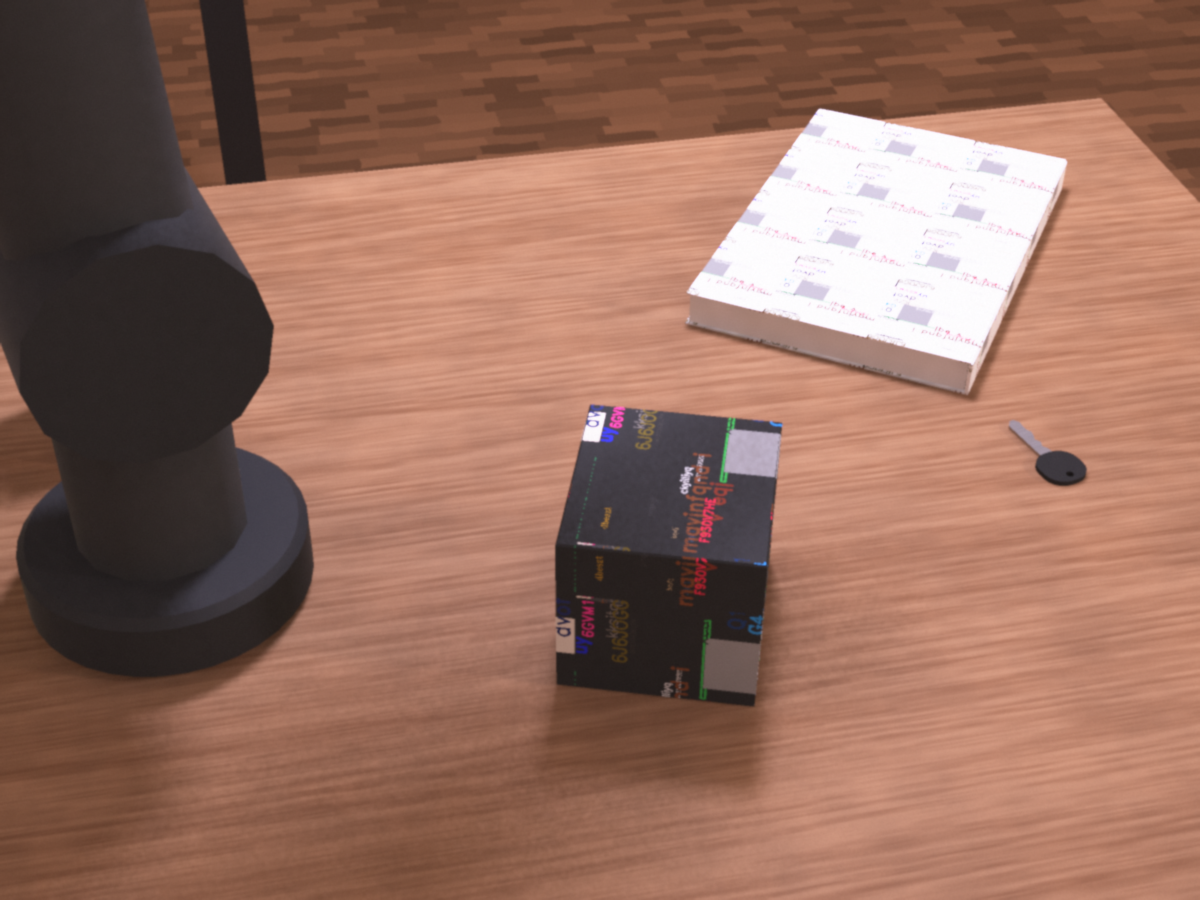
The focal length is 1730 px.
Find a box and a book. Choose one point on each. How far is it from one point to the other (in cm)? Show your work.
Box: pixel (666, 554), depth ≈ 69.1 cm
Book: pixel (882, 249), depth ≈ 98.4 cm
Gap across the image ≈ 20.5 cm
Depth gap = 98.4 - 69.1 = 29.3 cm
Straight-line distance = sqrt(gap across the image^2 + depth gap^2) = sqrt(20.5^2 + 29.3^2) = 35.8 cm
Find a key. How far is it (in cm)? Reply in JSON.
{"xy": [1050, 460], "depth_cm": 86.5}
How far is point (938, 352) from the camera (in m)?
0.906
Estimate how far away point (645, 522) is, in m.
0.706
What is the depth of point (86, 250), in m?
0.631
